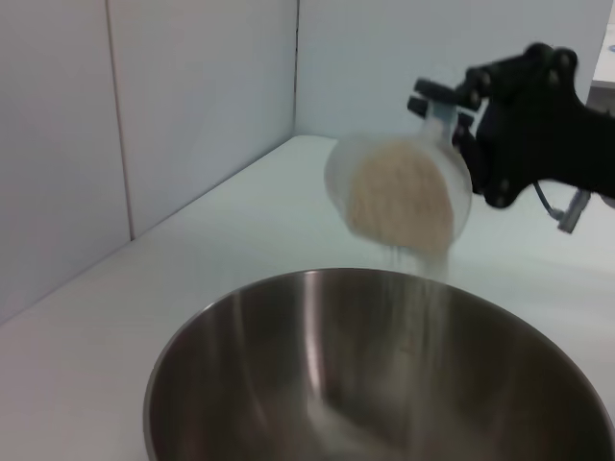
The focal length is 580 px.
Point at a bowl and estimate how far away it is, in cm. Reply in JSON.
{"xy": [314, 365], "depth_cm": 39.3}
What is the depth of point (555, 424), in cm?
31.7
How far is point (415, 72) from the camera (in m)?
0.800
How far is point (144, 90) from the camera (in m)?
0.550
